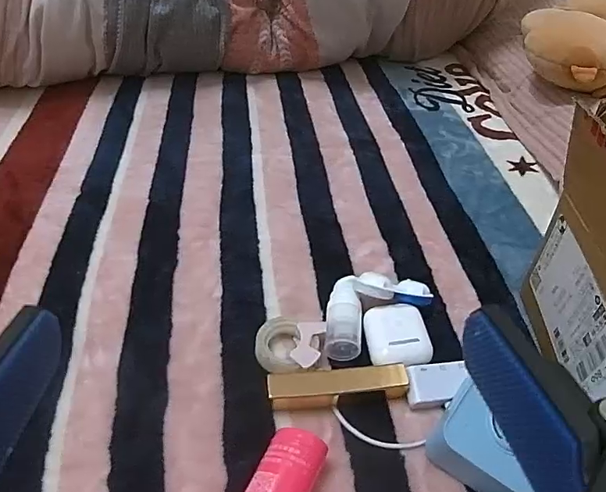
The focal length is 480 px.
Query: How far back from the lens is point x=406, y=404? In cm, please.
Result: 29.5
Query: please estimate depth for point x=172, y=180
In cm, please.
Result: 43.9
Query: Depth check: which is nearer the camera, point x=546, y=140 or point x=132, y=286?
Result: point x=132, y=286
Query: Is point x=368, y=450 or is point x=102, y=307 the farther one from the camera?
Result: point x=102, y=307
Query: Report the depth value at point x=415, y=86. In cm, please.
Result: 62.7
